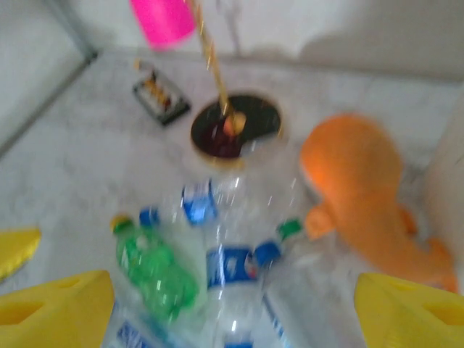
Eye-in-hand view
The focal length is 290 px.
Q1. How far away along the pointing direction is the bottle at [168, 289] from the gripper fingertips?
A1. 6.2 inches

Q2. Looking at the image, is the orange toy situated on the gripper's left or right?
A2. right

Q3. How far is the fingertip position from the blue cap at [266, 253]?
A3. 9.1 inches

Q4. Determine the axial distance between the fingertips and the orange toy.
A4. 8.5 inches

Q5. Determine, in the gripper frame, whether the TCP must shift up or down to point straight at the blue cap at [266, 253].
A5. down

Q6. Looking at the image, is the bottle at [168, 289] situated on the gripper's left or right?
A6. left

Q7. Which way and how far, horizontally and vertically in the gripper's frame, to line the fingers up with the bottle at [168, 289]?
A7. 2.8 inches to the left, 6.6 inches down

